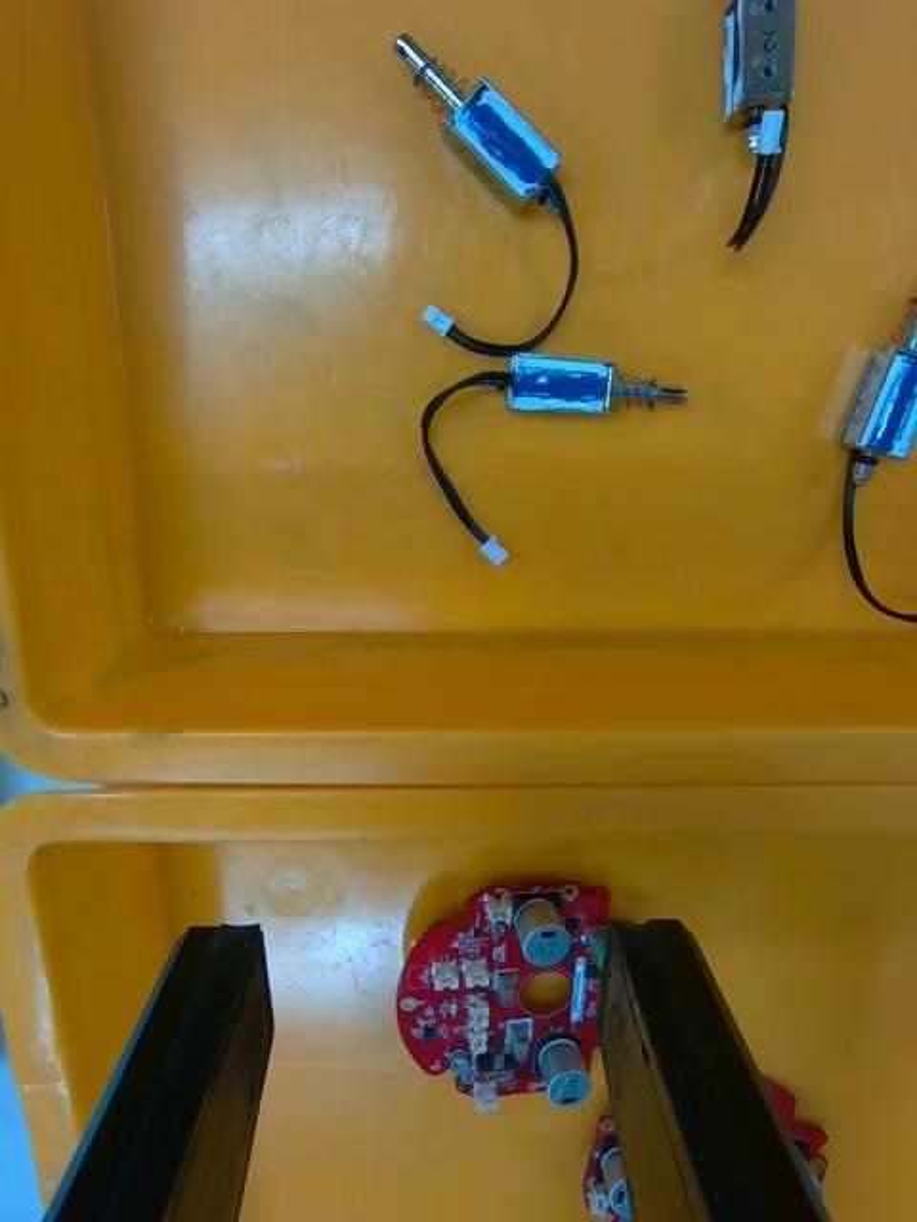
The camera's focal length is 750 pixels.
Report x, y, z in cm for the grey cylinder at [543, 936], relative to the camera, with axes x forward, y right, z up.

[24.2, 3.4, -11.2]

